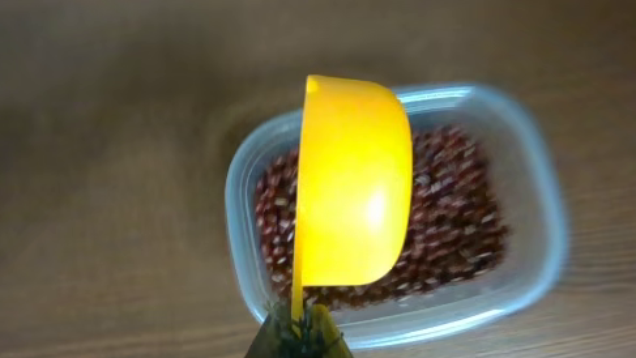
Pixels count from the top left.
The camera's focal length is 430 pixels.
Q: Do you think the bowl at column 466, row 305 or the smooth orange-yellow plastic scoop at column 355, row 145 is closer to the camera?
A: the smooth orange-yellow plastic scoop
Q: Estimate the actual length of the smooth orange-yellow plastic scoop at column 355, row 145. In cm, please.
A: ~5.2 centimetres
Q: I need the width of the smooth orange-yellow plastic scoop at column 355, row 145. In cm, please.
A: ~2.8 centimetres
